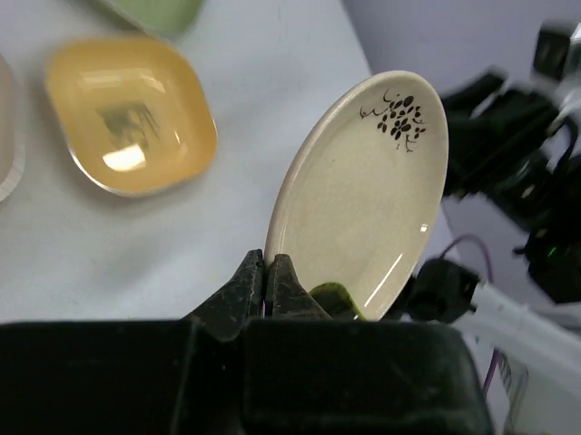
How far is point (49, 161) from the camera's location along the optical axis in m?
0.308

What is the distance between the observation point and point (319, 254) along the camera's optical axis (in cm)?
18.0

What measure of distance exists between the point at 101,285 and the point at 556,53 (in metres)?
0.422

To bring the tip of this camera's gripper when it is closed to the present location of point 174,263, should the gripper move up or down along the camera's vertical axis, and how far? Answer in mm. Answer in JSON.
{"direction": "down", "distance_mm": 27}

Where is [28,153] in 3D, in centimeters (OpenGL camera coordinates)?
(-21.6, 5.7, -29.9)

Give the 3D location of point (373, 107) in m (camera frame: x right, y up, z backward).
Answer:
(0.041, 0.052, -0.162)

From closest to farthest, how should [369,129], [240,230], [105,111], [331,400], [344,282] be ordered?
[331,400]
[369,129]
[344,282]
[105,111]
[240,230]

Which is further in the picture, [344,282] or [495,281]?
[495,281]

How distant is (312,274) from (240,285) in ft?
0.269

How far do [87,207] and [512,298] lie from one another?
2.701 ft

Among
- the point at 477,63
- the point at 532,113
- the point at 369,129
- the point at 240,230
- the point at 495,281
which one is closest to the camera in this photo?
the point at 369,129

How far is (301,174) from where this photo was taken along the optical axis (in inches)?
5.61

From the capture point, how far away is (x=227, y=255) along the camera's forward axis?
0.410 metres

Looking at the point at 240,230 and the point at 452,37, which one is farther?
the point at 452,37

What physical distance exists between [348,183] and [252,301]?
0.102m

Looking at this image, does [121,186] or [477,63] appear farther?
[477,63]

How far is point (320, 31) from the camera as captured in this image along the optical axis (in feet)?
1.866

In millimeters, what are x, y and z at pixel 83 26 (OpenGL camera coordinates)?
(-191, 186, -337)

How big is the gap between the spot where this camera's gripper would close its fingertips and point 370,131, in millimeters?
80

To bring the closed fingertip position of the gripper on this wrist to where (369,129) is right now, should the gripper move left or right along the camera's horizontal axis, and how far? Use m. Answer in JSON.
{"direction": "right", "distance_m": 0.046}

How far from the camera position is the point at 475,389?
0.030m

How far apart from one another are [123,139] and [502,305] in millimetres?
487

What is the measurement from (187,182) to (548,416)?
3.399ft

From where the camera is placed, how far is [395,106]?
0.168 metres

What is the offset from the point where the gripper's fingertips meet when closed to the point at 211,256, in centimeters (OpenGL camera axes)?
(-7.5, -2.2, -24.9)

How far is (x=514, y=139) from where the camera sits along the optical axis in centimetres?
25.8

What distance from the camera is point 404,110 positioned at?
0.173m
